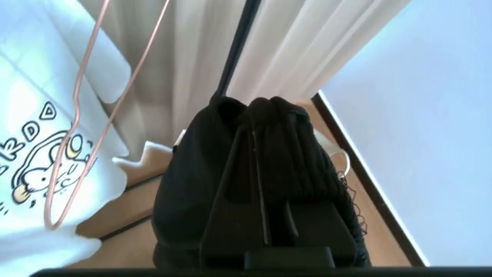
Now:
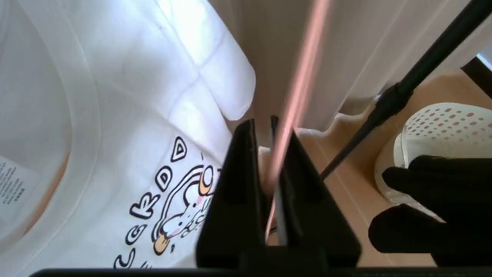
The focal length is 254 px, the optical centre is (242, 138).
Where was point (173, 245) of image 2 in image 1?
[34, 200]
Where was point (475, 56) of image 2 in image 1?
[317, 92]
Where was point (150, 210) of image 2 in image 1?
[13, 154]
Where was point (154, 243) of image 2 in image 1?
[13, 190]
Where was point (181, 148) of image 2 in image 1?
[51, 111]
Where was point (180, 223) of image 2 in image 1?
[43, 179]
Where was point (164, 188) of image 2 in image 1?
[30, 139]
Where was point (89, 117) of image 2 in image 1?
out of view
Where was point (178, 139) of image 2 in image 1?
[48, 103]
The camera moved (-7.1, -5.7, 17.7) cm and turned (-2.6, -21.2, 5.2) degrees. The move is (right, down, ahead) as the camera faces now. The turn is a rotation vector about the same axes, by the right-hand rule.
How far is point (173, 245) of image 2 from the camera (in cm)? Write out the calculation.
Same point in image 1: (34, 200)
Lens distortion: small
Corrected for the turn = (34, 200) rotated by (2.6, 21.2, -5.2) degrees = (164, 189)
Shift in y = 189 - 245 = -56 px
Pixels from centre = 189 - 138 = 51 px
Depth = (focal length · move down - pixels from centre · move ahead) / shift = (254 · (-5.7) - 51 · 17.7) / (-56) = (-1447.8 - 902.7) / (-56) = -2350.5 / (-56) = 42.0 cm
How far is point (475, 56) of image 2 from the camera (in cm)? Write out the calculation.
Same point in image 1: (317, 92)
Lens distortion: too large to triangulate
Depth ≈ 113.2 cm
